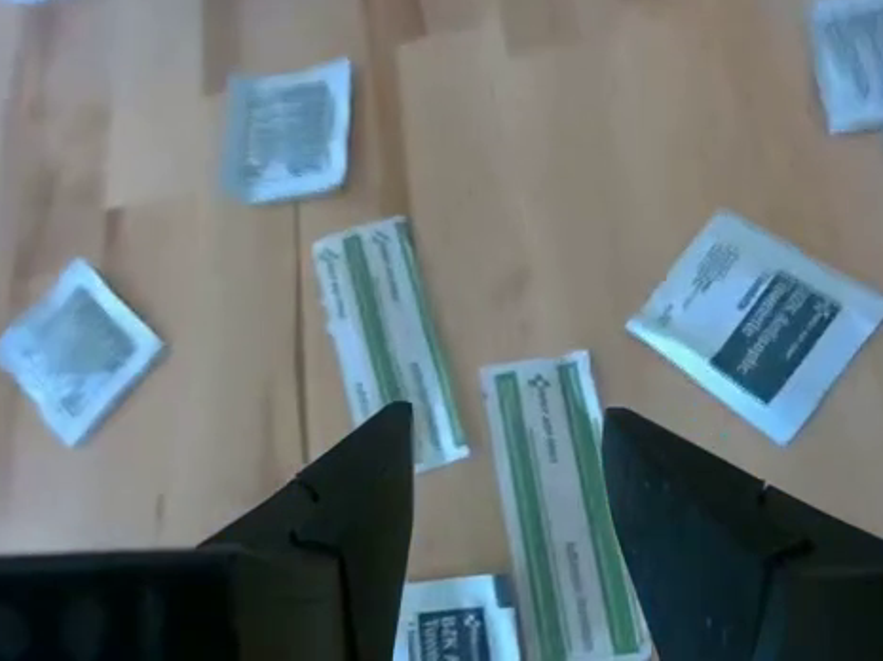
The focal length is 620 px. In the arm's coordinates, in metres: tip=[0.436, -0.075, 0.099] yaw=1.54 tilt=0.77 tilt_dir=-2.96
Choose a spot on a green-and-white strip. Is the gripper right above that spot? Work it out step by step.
Green-and-white strip: at (555, 494)
Going straight down, the gripper lands at: (549, 492)
Gap right in the picture ≈ 0.001 m
Gap up in the picture ≈ -0.001 m
Picture right, in the arm's axes = (cos(yaw), sin(yaw)) = (cos(1.54), sin(1.54)) = (0.031, 1.000)
Picture up, in the arm's axes = (-sin(yaw), cos(yaw)) = (-1.000, 0.031)
Move = gap right · picture right + gap up · picture up = 0.001 · (0.031, 1.000) + (-0.001) · (-1.000, 0.031) = (0.001, 0.001) m
New position = tip + move = (0.436, -0.075) + (0.001, 0.001) = (0.437, -0.074) m
Length of the move = √(0.001² + 0.001²) = 0.001 m
Lined up (within 0.02 m)? 0.001 < 0.02, so yes
